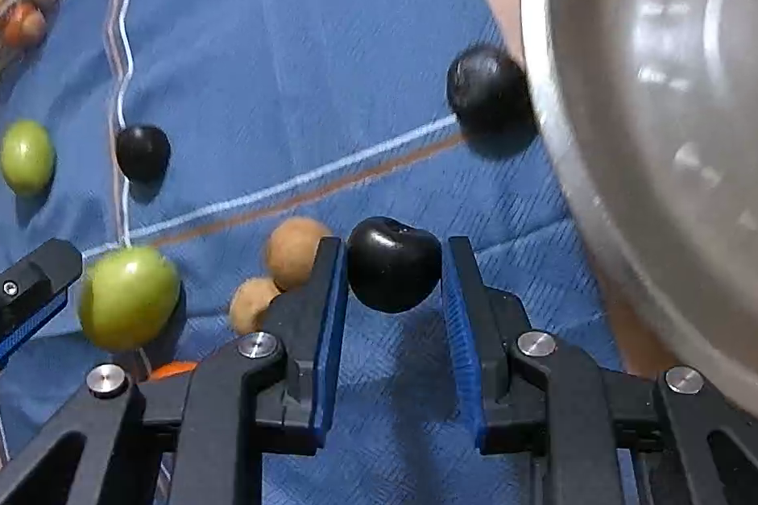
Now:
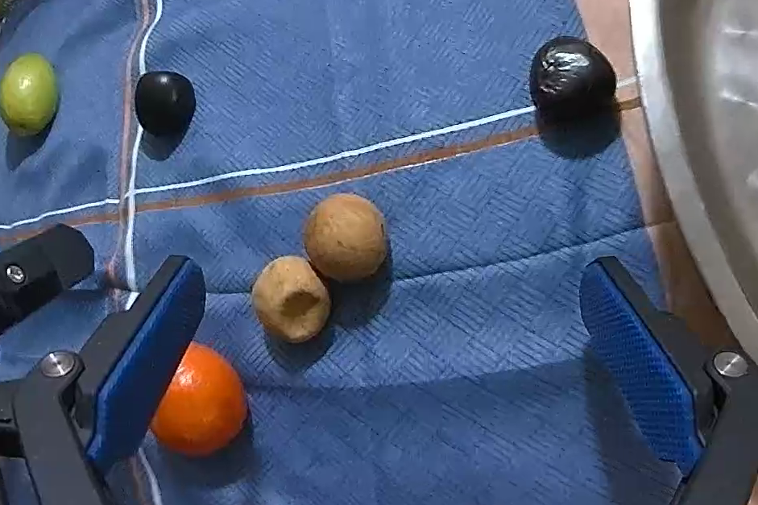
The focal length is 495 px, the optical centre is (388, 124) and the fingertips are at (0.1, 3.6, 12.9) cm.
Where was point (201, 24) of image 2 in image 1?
[166, 74]
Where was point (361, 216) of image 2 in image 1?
[306, 237]
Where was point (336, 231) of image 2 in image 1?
[286, 254]
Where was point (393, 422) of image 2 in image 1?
[363, 417]
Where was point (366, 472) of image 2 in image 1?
[350, 462]
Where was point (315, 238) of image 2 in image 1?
[270, 261]
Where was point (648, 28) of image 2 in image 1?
[539, 32]
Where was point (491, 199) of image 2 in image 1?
[428, 206]
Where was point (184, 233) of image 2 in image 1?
[174, 267]
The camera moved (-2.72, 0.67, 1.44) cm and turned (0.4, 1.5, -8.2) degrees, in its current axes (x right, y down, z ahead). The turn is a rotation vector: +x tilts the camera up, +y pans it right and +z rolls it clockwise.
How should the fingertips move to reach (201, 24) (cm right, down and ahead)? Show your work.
Same point in image 1: (166, 74)
Lens distortion: too large to triangulate
Depth by eye ≈ 21.5 cm
Right of the camera ≈ -8.7 cm
Down from the camera ≈ -4.6 cm
From the fingertips = (right, down, depth) - fingertips = (-8.7, -4.6, 21.5) - (0.1, 3.6, 12.9) = (-8.8, -8.2, 8.6) cm
Between the fingers? no
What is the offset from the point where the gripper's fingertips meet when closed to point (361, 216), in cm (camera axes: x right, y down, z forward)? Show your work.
Same point in image 1: (306, 237)
Lens distortion: small
Without the rotation = (306, 237) rotated by (-0.4, -1.5, 8.2) degrees = (277, 227)
Disparity in x = 277 - 361 = -84 px
Pixels from centre = 277 - 388 = -111 px
Depth = (focal length × move right - pixels from centre × move ahead) / disparity = (495 × (-2.72) - (-111) × 1.44) / (-84) = (-1346.4 - (-159.84)) / (-84) = -1186.56 / (-84) = 14.1 cm
Right of the camera = (x - centre x) × depth / focal length = (361 - 388) × 14.1 / 495 = -0.8 cm
Down from the camera = (y - centre y) × depth / focal length = (216 - 124) × 14.1 / 495 = 2.6 cm
From the fingertips = (right, down, depth) - fingertips = (-0.8, 2.6, 14.1) - (0.1, 3.6, 12.9) = (-0.9, -1.0, 1.2) cm
Between the fingers? maybe
